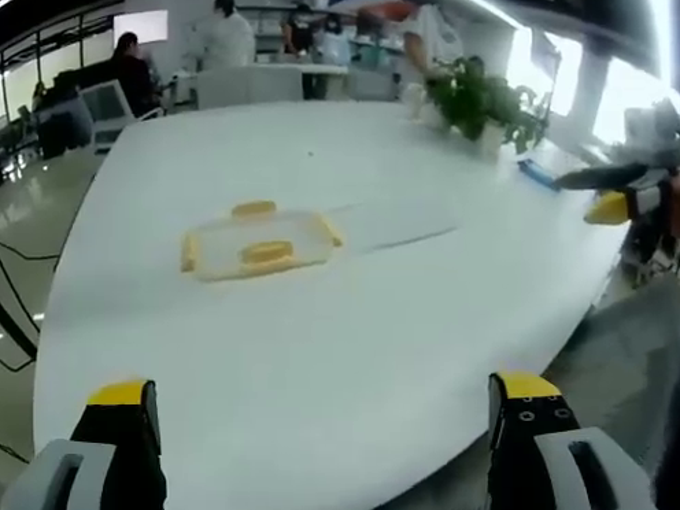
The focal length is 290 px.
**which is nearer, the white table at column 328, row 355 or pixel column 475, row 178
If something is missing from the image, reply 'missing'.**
the white table at column 328, row 355

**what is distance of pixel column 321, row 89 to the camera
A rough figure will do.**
325 cm

